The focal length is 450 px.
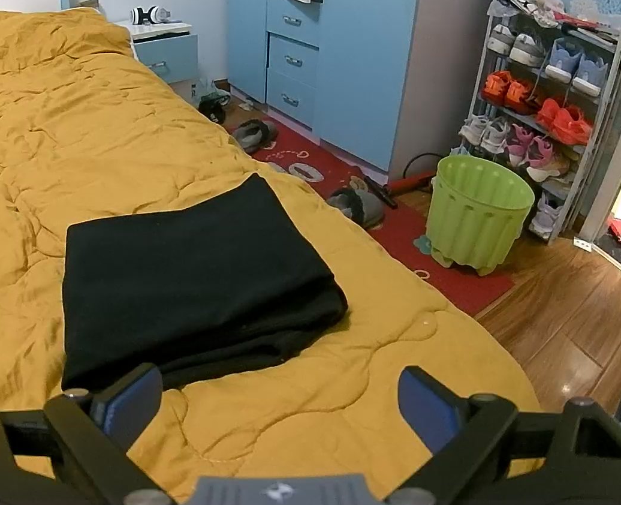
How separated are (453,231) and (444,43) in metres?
0.654

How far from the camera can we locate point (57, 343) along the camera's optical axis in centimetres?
29.9

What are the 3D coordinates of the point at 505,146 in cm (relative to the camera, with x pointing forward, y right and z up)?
(140.3, 65.6, 36.0)

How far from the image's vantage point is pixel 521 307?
1.192 meters

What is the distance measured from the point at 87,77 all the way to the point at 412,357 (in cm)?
98.4

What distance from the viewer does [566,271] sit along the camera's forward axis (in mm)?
1349

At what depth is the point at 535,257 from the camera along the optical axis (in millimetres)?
1384

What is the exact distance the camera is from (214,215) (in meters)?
0.398

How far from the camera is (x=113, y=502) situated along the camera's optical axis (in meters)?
0.054

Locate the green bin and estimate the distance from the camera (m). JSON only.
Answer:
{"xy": [478, 216], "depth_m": 1.113}

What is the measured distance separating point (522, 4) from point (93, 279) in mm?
1453

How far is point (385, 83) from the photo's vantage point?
139.8 cm

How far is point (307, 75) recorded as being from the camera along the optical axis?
5.587 ft

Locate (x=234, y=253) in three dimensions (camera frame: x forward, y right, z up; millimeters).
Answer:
(350, -59, -1)

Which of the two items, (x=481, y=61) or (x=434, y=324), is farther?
(x=481, y=61)

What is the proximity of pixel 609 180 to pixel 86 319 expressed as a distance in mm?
1679

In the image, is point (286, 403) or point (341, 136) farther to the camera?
point (341, 136)

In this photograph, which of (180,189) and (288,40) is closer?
(180,189)
